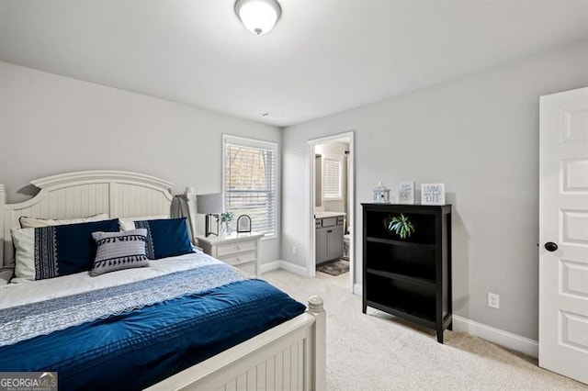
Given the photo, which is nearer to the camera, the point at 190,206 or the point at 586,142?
the point at 586,142

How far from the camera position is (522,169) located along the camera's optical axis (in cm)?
223

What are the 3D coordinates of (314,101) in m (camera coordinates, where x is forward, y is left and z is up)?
(3.23, -0.26, 1.16)

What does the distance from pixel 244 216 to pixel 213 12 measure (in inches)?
103

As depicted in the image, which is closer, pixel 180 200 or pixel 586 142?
pixel 586 142

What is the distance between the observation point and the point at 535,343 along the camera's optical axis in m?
2.14

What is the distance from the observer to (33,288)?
64.6 inches

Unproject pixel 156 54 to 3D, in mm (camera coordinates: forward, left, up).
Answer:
(2170, 1138, 1168)

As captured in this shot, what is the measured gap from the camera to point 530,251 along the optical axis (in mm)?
2188

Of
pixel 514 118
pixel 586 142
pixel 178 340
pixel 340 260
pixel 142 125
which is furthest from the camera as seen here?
pixel 340 260

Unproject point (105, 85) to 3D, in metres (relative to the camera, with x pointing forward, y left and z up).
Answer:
(2.79, 2.01, 1.17)

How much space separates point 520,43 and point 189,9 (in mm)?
2414

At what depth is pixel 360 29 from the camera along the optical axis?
1.83 meters

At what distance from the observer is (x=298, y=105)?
337 centimetres

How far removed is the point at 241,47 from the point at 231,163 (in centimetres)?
213

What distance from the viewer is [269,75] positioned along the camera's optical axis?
2.53 metres

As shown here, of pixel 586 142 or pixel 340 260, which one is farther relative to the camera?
pixel 340 260

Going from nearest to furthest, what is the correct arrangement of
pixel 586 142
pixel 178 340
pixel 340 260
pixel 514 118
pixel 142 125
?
pixel 178 340, pixel 586 142, pixel 514 118, pixel 142 125, pixel 340 260

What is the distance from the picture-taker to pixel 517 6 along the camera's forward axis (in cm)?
161

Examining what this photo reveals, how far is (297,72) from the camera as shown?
8.12 ft

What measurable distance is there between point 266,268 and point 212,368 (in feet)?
10.9

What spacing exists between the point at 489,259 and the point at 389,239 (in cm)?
89

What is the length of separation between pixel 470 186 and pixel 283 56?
6.93ft
